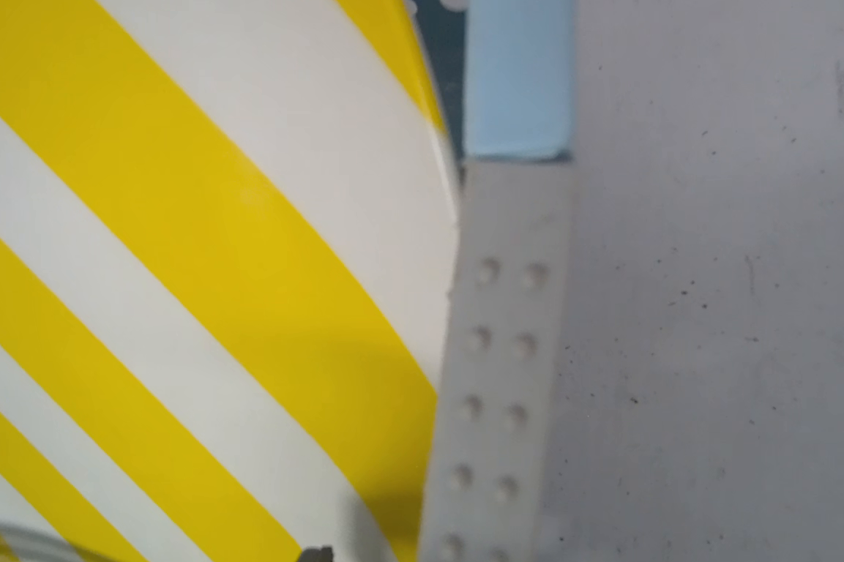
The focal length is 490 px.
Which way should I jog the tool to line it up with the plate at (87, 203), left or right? left
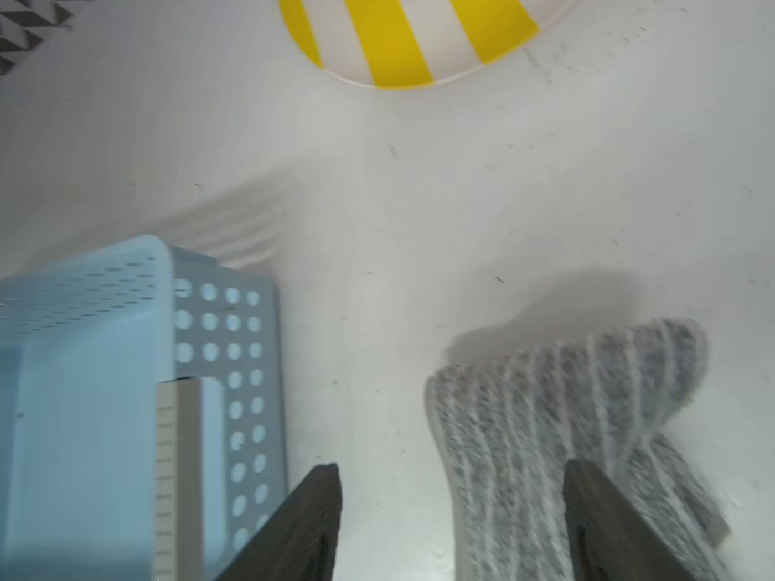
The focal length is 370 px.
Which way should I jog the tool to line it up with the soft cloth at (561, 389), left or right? right
